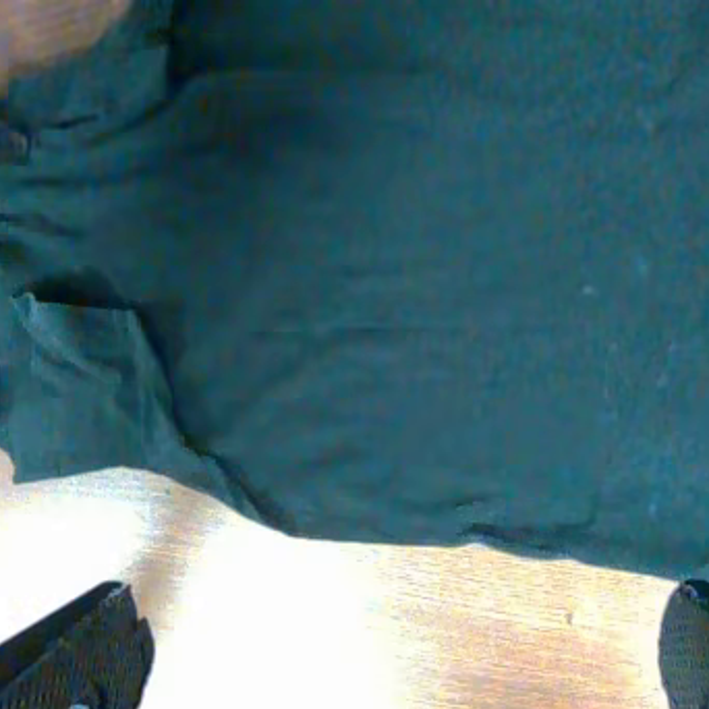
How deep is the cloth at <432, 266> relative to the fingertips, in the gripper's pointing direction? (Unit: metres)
0.26
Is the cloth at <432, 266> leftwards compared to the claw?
no
